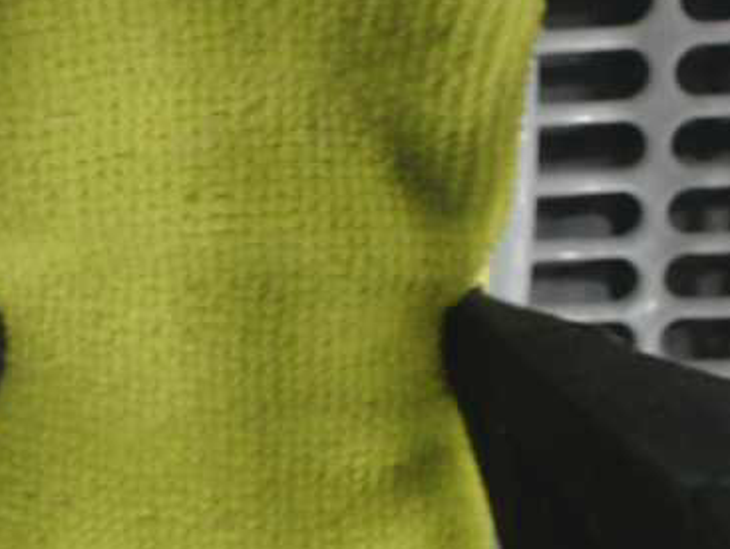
Question: the depth at the surface at (605, 319)?
Answer: 25.7 cm

Question: What distance is there between the surface at (32, 434) and the surface at (44, 366)?
Answer: 0.9 cm

Question: For this image, determine the depth of the surface at (32, 434).
Answer: 15.8 cm

Question: Which is at a greater distance from the camera, the surface at (366, 380) or the surface at (607, 315)?
Answer: the surface at (607, 315)

Question: Along the viewing direction, how far away is the surface at (44, 366)?
Answer: 15.6 cm

Question: Looking at this photo, what's the depth of the surface at (136, 494)?
Answer: 16.0 cm

Question: Judging from the image, how far is the surface at (366, 380) from the surface at (605, 319)?
Answer: 10.9 cm

